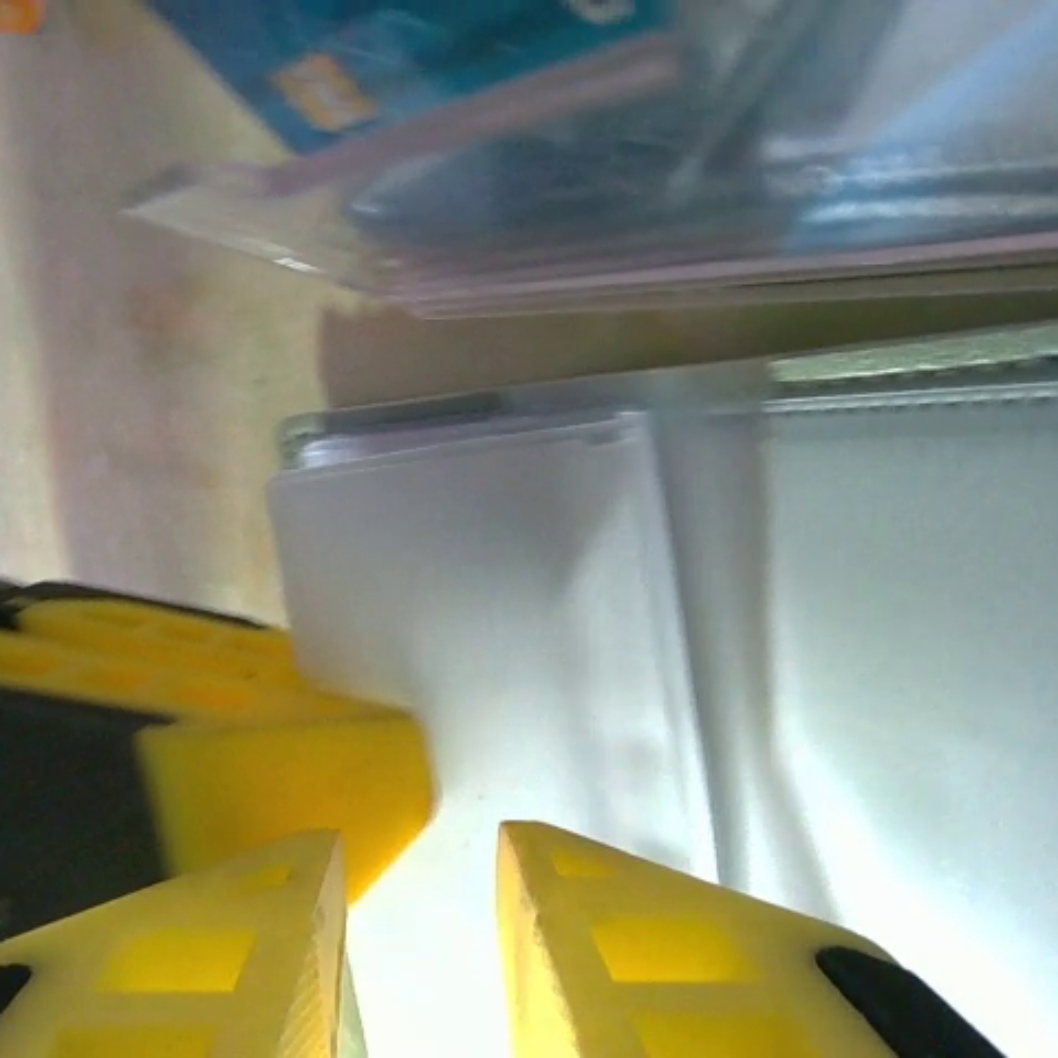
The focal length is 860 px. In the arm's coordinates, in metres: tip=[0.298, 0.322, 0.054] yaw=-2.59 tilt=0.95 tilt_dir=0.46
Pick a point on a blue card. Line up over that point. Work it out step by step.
Blue card: pixel (358, 54)
Where the gripper would land: (579, 780)
Gap right in the image: about -0.018 m
Gap up in the image: about 0.081 m
Image right, in the arm's axes = (cos(yaw), sin(yaw)) = (cos(-2.59), sin(-2.59)) = (-0.852, -0.524)
Image up, in the arm's axes = (-sin(yaw), cos(yaw)) = (0.524, -0.852)
Move = gap right * image right + gap up * image up = -0.018 * (-0.852, -0.524) + 0.081 * (0.524, -0.852) = (0.058, -0.060) m
New position = tip + move = (0.298, 0.322) + (0.058, -0.060) = (0.356, 0.262) m
Distance to move = sqrt(0.058^2 + (-0.060)^2) = 0.083 m
Lined up already (within 0.02 m)? 0.083 >= 0.02, so no
